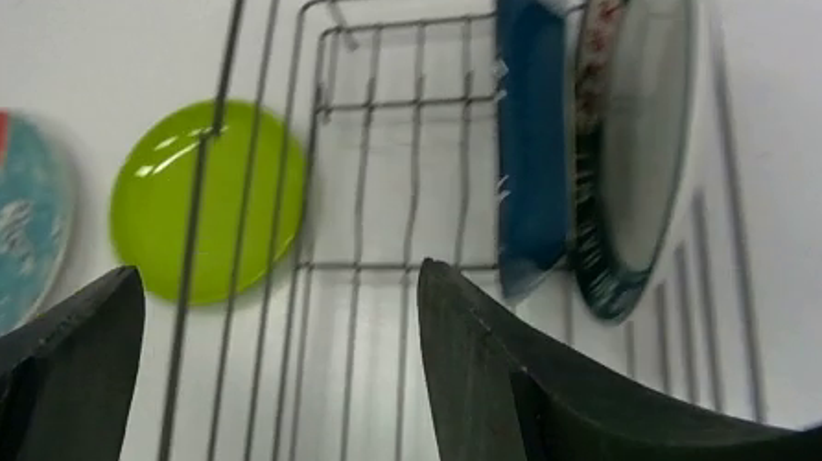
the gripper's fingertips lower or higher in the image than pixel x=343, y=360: higher
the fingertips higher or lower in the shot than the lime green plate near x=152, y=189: lower
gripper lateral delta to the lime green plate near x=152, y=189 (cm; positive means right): -10
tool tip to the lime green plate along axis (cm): 26
